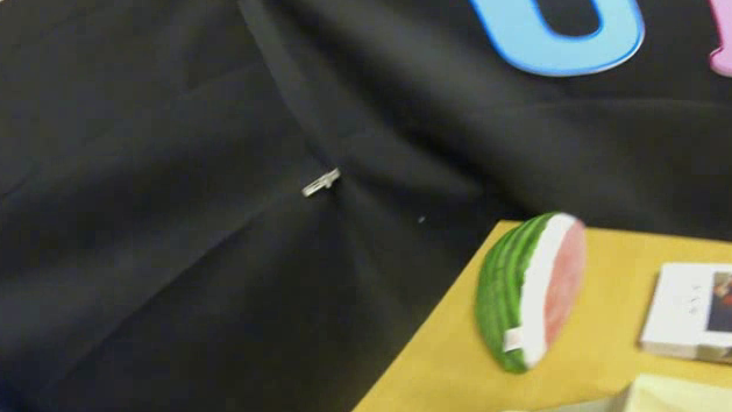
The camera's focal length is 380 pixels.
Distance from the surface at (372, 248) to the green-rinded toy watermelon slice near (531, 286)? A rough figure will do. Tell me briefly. Roughly 61cm.
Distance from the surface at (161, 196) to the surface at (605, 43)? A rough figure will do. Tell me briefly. Roughly 91cm.
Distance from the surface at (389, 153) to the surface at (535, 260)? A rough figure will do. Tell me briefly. Roughly 51cm.
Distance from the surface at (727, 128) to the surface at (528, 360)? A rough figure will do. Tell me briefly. Roughly 60cm.
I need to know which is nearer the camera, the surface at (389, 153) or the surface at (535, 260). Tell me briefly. The surface at (535, 260) sits closer.
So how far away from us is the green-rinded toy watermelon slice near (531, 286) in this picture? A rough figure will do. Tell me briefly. 47cm from the camera.
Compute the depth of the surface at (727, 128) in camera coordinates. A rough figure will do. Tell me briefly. The surface at (727, 128) sits about 44cm away.
